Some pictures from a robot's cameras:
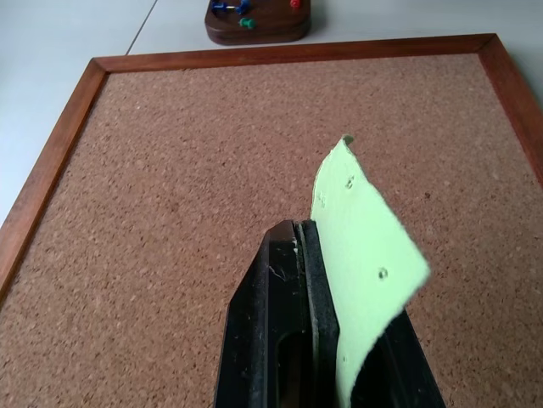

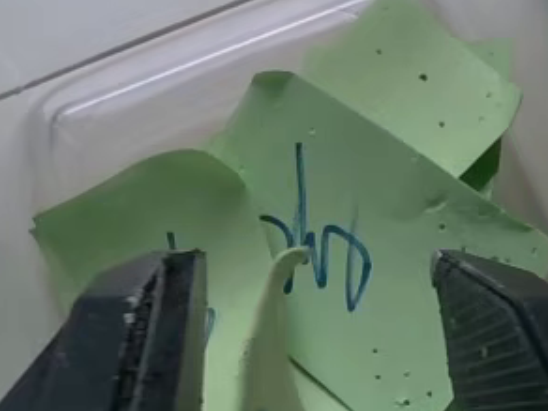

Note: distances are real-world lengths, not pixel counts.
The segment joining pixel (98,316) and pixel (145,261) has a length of 15 mm.
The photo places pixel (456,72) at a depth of 153 mm.
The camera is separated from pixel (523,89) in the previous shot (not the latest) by 192 mm.
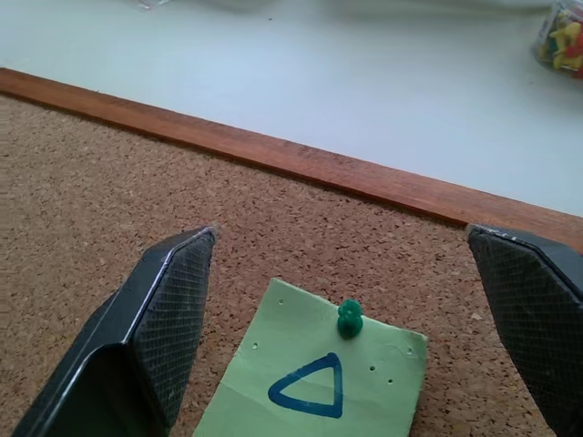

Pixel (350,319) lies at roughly 111 mm from the camera.
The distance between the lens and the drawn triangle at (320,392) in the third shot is 104 mm.
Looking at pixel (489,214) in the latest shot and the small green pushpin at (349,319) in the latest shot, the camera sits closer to the small green pushpin at (349,319) in the latest shot.
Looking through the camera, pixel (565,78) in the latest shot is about 222 mm away.
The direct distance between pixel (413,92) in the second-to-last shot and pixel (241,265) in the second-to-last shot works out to 50 mm.
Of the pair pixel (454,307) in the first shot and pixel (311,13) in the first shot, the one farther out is pixel (311,13) in the first shot.
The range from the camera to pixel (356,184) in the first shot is 65 mm.
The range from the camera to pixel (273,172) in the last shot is 159 mm.
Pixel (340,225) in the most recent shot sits 141 mm from the camera.
